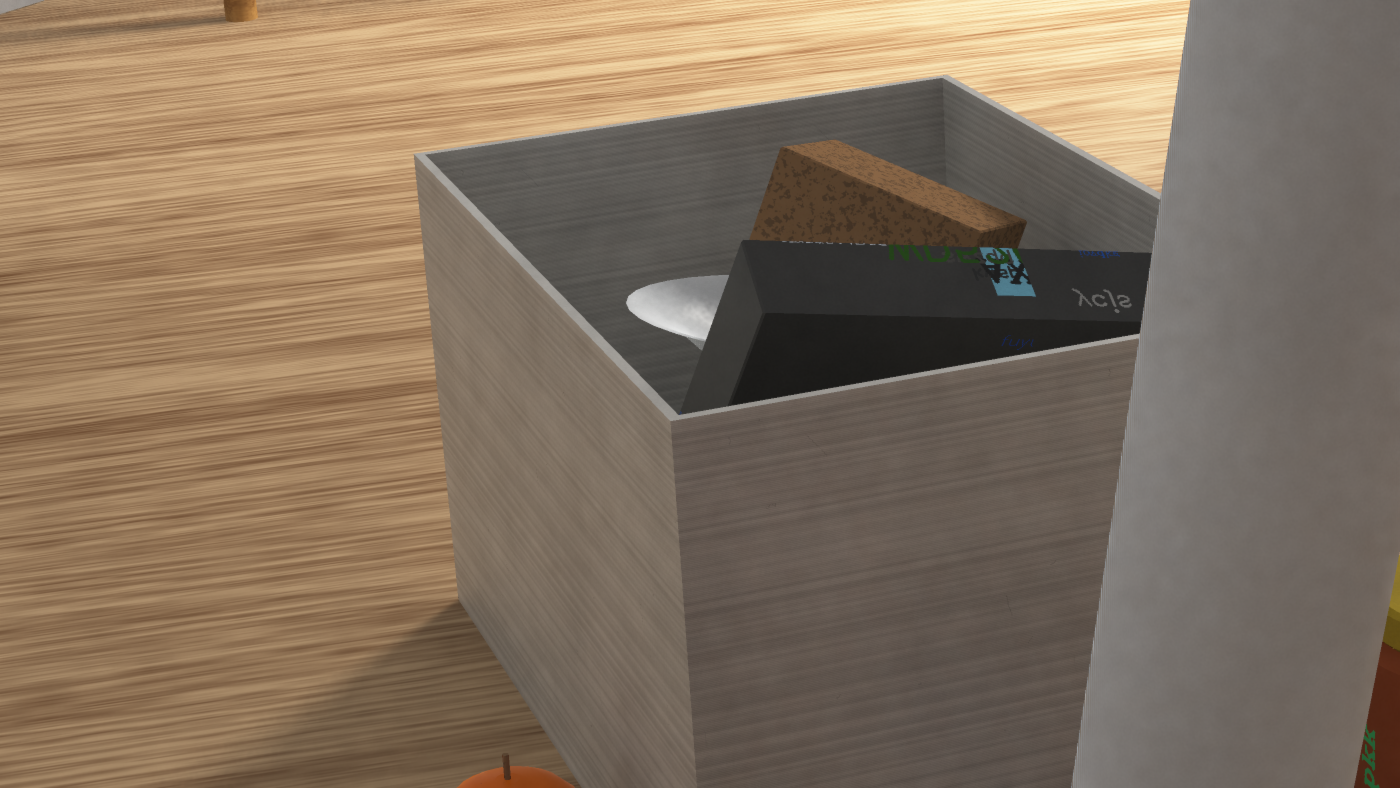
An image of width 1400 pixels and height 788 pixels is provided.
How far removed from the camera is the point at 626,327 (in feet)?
4.68

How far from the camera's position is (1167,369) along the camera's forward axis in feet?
2.53

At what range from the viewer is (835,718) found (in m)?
1.09

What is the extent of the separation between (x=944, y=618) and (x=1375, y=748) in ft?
0.52

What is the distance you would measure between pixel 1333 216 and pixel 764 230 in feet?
1.95

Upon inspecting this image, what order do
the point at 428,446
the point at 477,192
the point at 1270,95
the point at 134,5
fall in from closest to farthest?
the point at 1270,95 < the point at 477,192 < the point at 428,446 < the point at 134,5

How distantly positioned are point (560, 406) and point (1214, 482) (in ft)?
1.48

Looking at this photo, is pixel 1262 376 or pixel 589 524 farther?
pixel 589 524

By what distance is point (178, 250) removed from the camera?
6.605ft

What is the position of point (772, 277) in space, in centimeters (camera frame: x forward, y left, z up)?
(112.1, -2.7, 4.3)

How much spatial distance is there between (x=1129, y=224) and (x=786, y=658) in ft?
0.96

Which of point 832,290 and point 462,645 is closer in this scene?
point 832,290

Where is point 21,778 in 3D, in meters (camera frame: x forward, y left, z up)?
(1.299, 0.290, -0.164)

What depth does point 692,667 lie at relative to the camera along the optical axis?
41.83 inches

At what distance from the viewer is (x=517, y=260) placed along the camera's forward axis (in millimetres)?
1211

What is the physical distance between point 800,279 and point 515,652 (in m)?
0.29

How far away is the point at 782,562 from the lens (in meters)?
1.06

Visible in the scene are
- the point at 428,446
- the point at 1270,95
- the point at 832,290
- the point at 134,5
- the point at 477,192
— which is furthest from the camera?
the point at 134,5

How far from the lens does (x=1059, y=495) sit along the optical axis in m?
1.09

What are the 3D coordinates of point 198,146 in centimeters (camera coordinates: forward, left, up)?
(226.0, 37.2, 18.4)

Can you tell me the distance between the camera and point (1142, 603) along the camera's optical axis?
793 millimetres

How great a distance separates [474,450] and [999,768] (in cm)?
33.5
